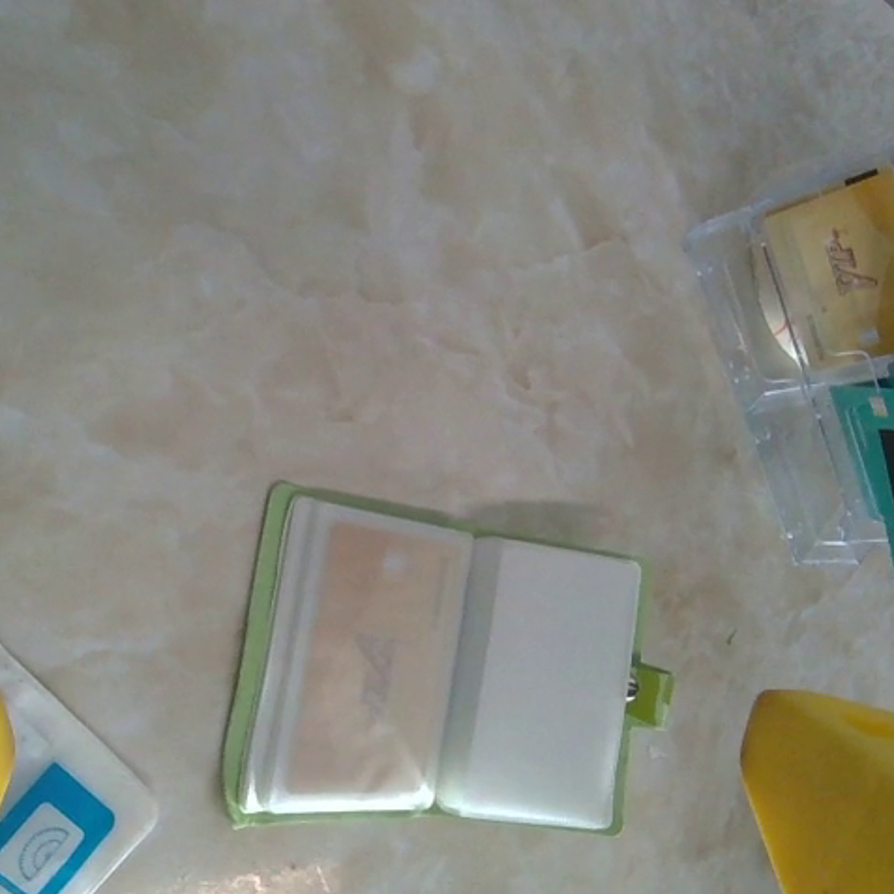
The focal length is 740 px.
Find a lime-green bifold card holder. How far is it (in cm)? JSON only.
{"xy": [443, 666], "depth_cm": 26.5}
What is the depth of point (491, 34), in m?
0.30
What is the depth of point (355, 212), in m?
0.26
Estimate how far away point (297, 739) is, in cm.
23.5
